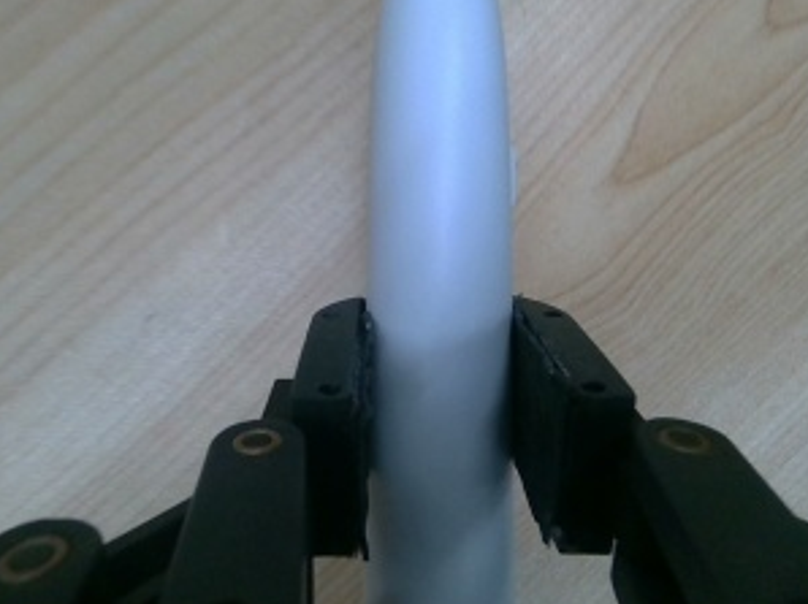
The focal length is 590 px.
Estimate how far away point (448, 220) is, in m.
0.093
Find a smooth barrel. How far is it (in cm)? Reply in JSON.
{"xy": [437, 583], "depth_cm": 9.0}
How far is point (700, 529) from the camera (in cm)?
5.6
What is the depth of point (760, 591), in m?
0.049
